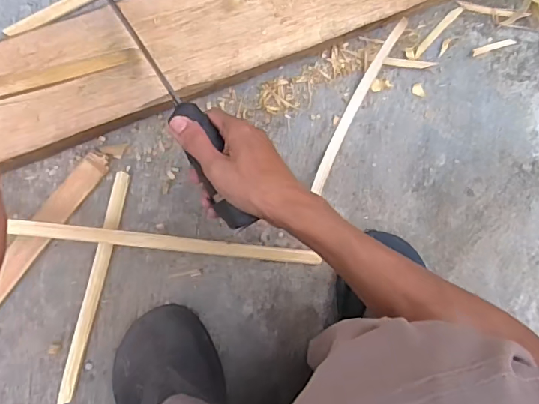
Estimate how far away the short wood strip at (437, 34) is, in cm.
57.7
